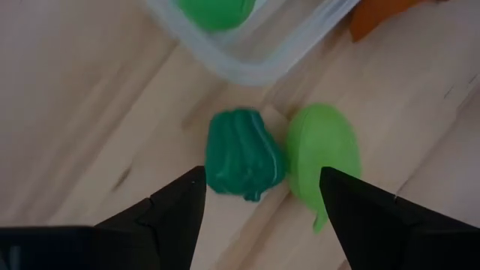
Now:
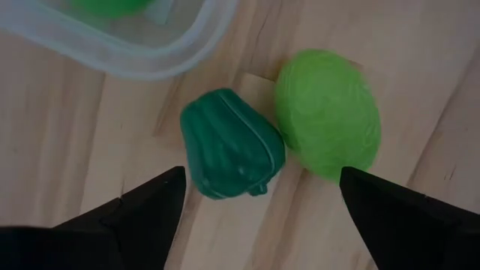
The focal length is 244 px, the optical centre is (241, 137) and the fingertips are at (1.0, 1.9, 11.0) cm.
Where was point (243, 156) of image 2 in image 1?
[255, 164]
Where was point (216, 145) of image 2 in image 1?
[237, 149]
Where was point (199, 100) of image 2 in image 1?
[234, 112]
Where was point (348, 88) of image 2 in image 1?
[345, 139]
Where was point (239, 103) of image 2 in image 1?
[264, 123]
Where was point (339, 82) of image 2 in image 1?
[340, 133]
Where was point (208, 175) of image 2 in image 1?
[224, 170]
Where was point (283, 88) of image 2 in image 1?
[299, 124]
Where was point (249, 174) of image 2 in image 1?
[255, 179]
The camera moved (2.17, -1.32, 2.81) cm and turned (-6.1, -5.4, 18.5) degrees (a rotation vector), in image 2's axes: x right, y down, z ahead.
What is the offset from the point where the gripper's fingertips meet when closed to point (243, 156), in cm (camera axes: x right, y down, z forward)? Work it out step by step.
In image 1: (255, 164)
Lens distortion: small
Without the rotation = (255, 164) rotated by (6.1, 5.4, -18.5) degrees = (282, 129)
Disparity in x = 282 - 243 = 39 px
Pixels from centre = 282 - 241 = 41 px
Depth = (focal length * move right - pixels from centre * move ahead) / disparity = (244 * 2.17 - 41 * 2.81) / 39 = (529.48 - 115.21) / 39 = 414.27 / 39 = 10.6 cm
Right of the camera = (x - centre x) * depth / focal length = (243 - 241) * 10.6 / 244 = 0.1 cm
Down from the camera = (y - centre y) * depth / focal length = (156 - 137) * 10.6 / 244 = 0.8 cm
Offset = (right, down, depth) - fingertips = (0.1, 0.8, 10.6) - (1.0, 1.9, 11.0) = (-0.9, -1.1, -0.4) cm
Between the fingers? maybe
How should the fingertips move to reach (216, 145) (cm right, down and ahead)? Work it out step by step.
In image 1: (237, 149)
Lens distortion: small
Without the rotation = (237, 149) rotated by (6.1, 5.4, -18.5) degrees = (260, 120)
Disparity in x = 260 - 216 = 44 px
Pixels from centre = 260 - 241 = 19 px
Depth = (focal length * move right - pixels from centre * move ahead) / disparity = (244 * 2.17 - 19 * 2.81) / 44 = (529.48 - 53.39) / 44 = 476.09 / 44 = 10.8 cm
Right of the camera = (x - centre x) * depth / focal length = (216 - 241) * 10.8 / 244 = -1.1 cm
Down from the camera = (y - centre y) * depth / focal length = (145 - 137) * 10.8 / 244 = 0.4 cm
Offset = (right, down, depth) - fingertips = (-1.1, 0.4, 10.8) - (1.0, 1.9, 11.0) = (-2.1, -1.5, -0.2) cm
Between the fingers? maybe
